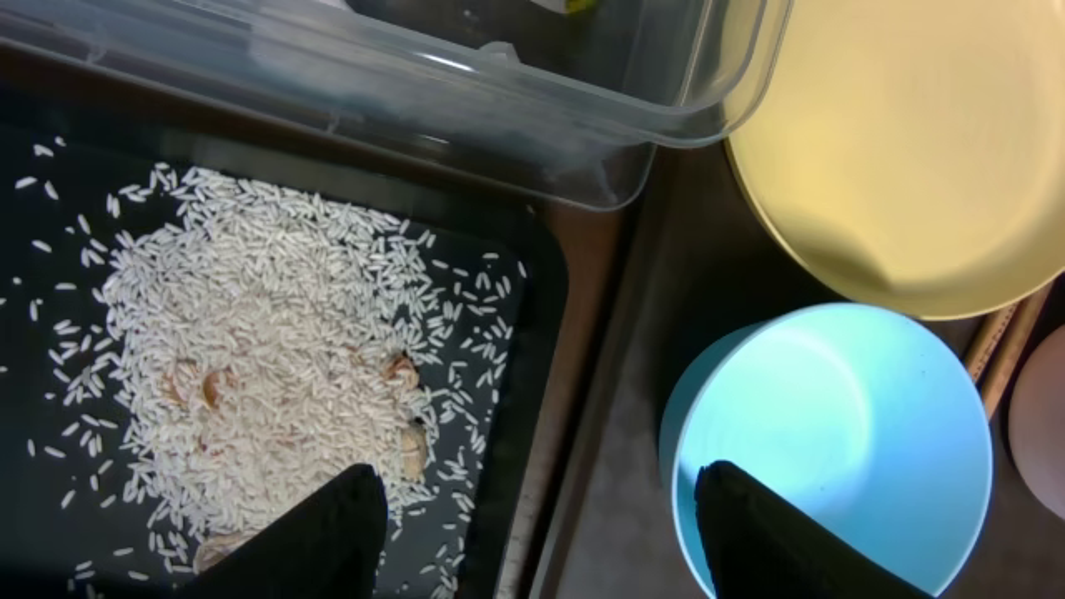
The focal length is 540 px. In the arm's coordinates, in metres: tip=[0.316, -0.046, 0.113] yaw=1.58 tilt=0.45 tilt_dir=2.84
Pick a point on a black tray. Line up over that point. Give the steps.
Black tray: pixel (50, 538)
Going straight down, the gripper lands at: (489, 378)
Error right in the picture ≈ -0.160 m
Error up in the picture ≈ -0.057 m
Picture right, in the arm's axes = (cos(yaw), sin(yaw)) = (cos(1.58), sin(1.58)) = (-0.009, 1.000)
Picture up, in the arm's axes = (-sin(yaw), cos(yaw)) = (-1.000, -0.009)
Move = error right × picture right + error up × picture up = -0.160 × (-0.009, 1.000) + (-0.057) × (-1.000, -0.009) = (0.058, -0.159) m
Target = tip + move = (0.316, -0.046) + (0.058, -0.159) = (0.374, -0.205) m
Length of the move = √(0.058² + (-0.159)²) = 0.169 m
Lined up before moving (within 0.02 m)? 0.169 ≥ 0.02, so no
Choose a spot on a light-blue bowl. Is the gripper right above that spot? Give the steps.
Light-blue bowl: pixel (826, 398)
Going straight down, the gripper lands at: (489, 378)
Error right in the picture ≈ 0.142 m
Error up in the picture ≈ -0.010 m
Picture right, in the arm's axes = (cos(yaw), sin(yaw)) = (cos(1.58), sin(1.58)) = (-0.009, 1.000)
Picture up, in the arm's axes = (-sin(yaw), cos(yaw)) = (-1.000, -0.009)
Move = error right × picture right + error up × picture up = 0.142 × (-0.009, 1.000) + (-0.010) × (-1.000, -0.009) = (0.009, 0.142) m
Target = tip + move = (0.316, -0.046) + (0.009, 0.142) = (0.325, 0.096) m
Length of the move = √(0.009² + 0.142²) = 0.142 m
Lined up (within 0.02 m)? 0.142 ≥ 0.02, so no
